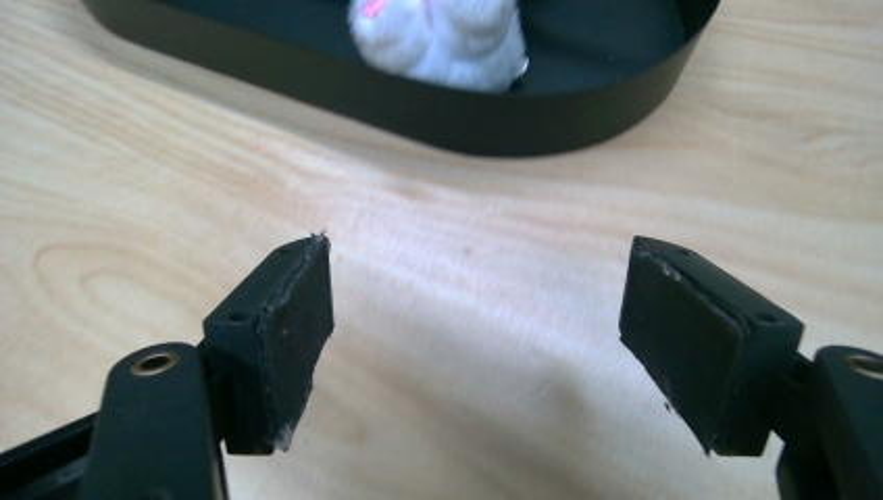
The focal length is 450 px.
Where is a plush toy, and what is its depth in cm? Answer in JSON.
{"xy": [444, 34], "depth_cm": 13.1}
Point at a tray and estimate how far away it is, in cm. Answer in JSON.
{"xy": [584, 109], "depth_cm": 14.1}
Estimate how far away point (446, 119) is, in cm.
14.8
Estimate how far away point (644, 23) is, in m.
0.189
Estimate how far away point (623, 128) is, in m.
0.160
